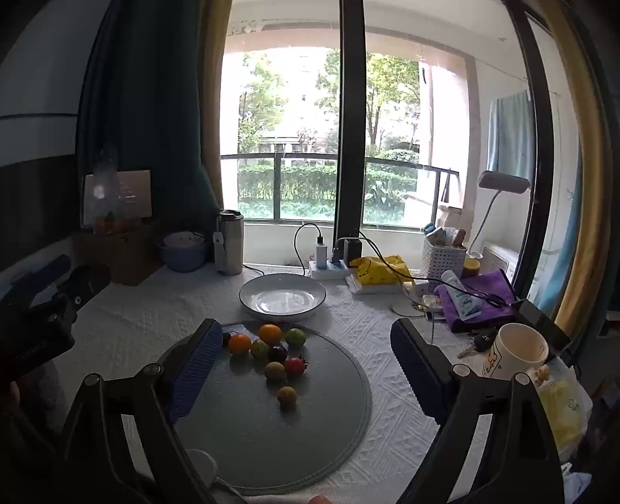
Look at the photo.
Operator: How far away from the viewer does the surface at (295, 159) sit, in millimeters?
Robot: around 1984 mm
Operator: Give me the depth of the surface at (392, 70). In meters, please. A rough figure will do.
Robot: around 1.68 m
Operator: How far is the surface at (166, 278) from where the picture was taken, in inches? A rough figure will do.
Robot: around 22 in
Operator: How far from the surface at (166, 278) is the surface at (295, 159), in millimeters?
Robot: around 1694 mm
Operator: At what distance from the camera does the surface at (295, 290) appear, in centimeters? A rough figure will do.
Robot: around 54 cm
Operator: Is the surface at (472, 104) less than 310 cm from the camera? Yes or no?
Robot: yes
